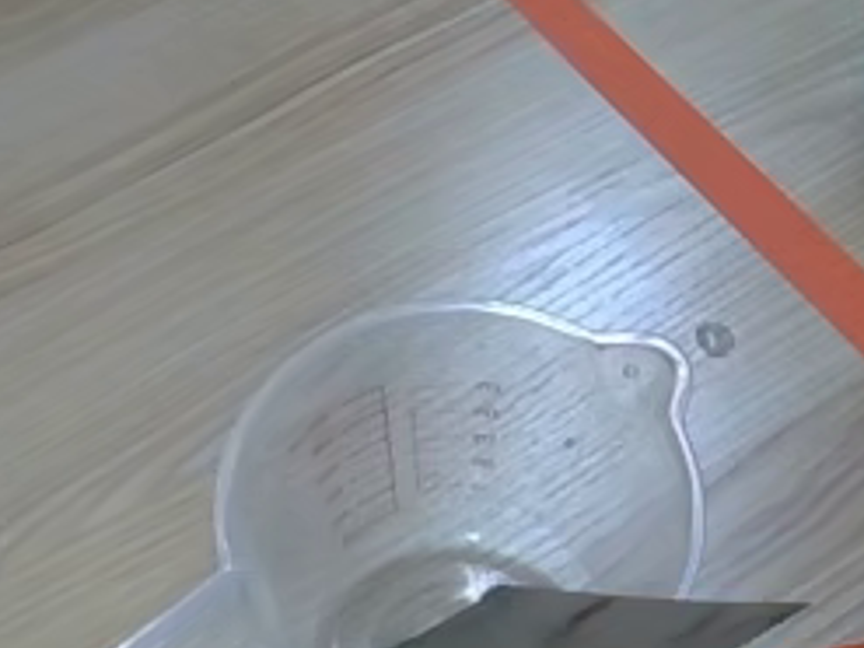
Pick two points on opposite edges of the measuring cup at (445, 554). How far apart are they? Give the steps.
Actual size ≈ 11.1 cm
Edges: (129, 641), (696, 487)
Size in the image = √((696 - 129)² + (641 - 487)²) = 588 px
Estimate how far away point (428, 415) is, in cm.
30.3
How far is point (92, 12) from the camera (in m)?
0.464
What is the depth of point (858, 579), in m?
0.342
